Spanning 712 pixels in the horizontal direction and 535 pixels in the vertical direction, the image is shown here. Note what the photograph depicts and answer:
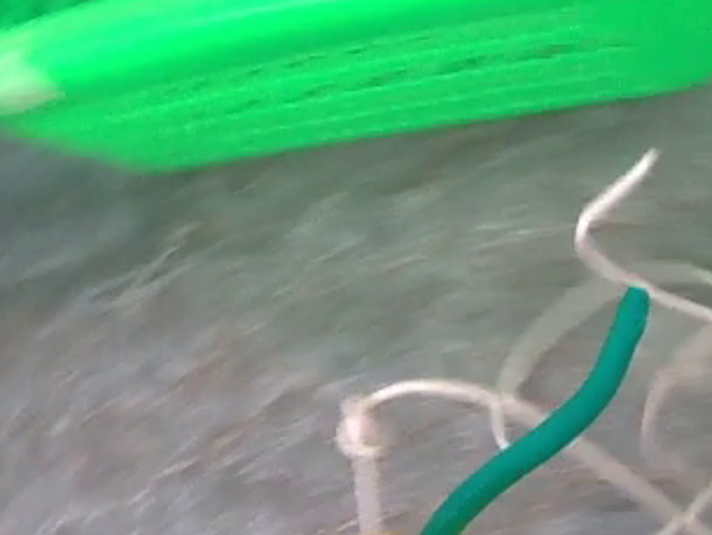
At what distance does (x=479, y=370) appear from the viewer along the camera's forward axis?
199 millimetres

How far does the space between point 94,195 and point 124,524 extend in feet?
0.328

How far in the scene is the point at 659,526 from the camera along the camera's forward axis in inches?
6.68

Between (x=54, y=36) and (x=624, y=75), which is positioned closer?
(x=54, y=36)

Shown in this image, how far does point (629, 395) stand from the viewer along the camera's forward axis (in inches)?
7.11

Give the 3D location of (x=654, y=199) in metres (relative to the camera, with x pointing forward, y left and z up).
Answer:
(0.191, -0.064, 0.015)

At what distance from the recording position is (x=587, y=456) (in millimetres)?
181

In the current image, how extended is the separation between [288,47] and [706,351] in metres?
0.103

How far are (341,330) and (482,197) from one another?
0.151ft

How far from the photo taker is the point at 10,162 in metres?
0.307

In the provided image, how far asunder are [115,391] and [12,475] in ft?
0.129

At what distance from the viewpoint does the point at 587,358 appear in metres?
0.188

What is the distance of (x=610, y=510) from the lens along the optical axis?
6.90 inches

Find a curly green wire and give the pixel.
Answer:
[528,442]

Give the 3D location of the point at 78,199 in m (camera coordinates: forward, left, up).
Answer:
(0.284, 0.084, 0.021)

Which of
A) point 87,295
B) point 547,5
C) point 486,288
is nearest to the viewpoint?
point 547,5

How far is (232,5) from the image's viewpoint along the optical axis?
129 mm

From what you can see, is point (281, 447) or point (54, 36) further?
point (281, 447)
